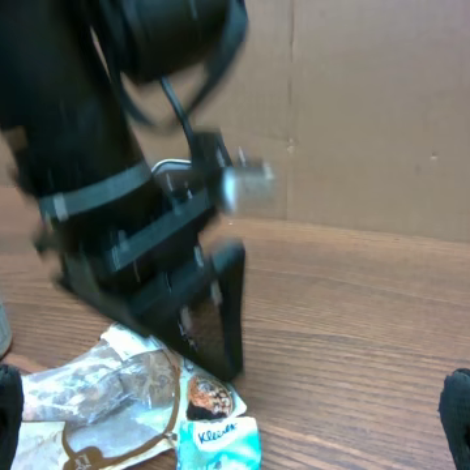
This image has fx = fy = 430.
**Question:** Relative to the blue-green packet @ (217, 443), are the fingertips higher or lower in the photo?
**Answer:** Higher

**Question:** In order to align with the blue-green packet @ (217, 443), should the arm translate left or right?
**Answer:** Left

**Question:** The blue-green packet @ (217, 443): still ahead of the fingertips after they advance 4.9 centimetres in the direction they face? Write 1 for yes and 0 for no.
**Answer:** 1

